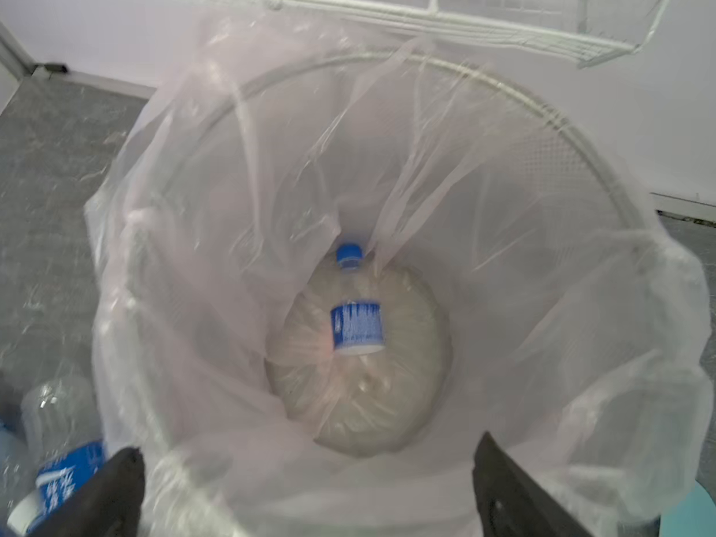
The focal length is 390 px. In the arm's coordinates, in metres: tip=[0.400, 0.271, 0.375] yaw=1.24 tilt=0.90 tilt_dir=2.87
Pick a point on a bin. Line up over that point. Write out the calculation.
Bin: pixel (549, 115)
Spot straight below the gripper: (329, 445)
Gap right in the image: about 0.134 m
Gap up in the image: about 0.160 m
Image right, in the arm's axes = (cos(yaw), sin(yaw)) = (cos(1.24), sin(1.24)) = (0.325, 0.946)
Image up, in the arm's axes = (-sin(yaw), cos(yaw)) = (-0.946, 0.325)
Move = gap right * image right + gap up * image up = 0.134 * (0.325, 0.946) + 0.160 * (-0.946, 0.325) = (-0.108, 0.179) m
New position = tip + move = (0.400, 0.271) + (-0.108, 0.179) = (0.292, 0.450) m
Length of the move = sqrt((-0.108)^2 + 0.179^2) = 0.209 m
Lined up already (within 0.02 m)? 0.209 >= 0.02, so no
